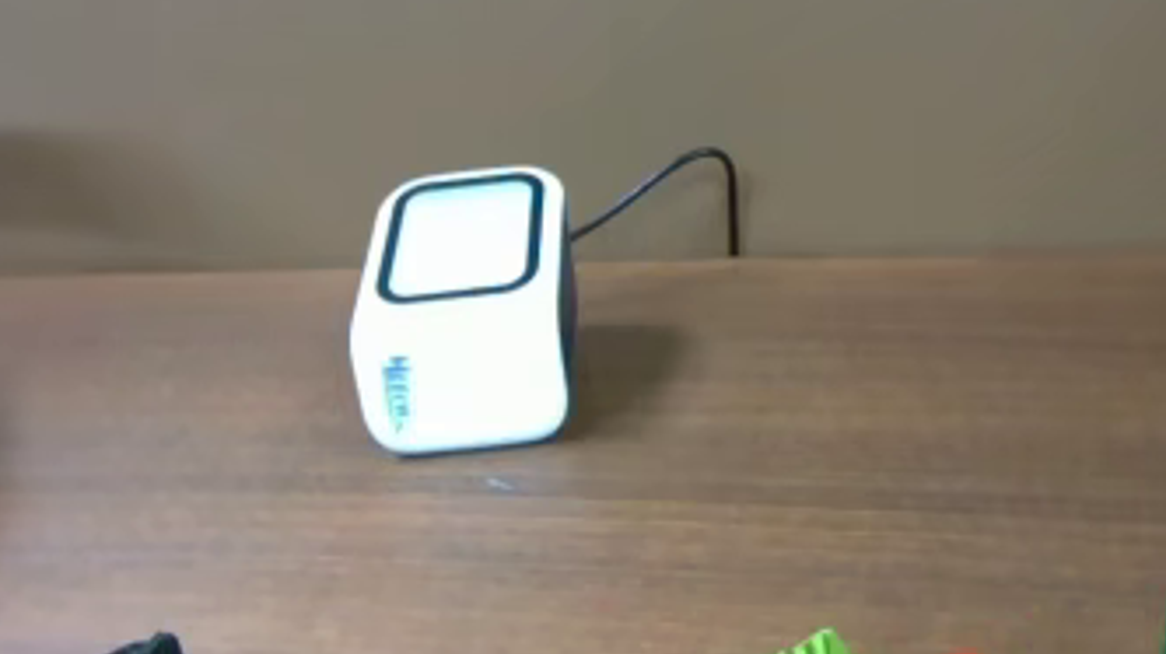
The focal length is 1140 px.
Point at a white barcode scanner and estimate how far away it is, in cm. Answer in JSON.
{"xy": [460, 327], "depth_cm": 47.0}
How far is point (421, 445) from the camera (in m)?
0.489
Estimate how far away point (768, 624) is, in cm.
37.5
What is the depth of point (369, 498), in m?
0.466
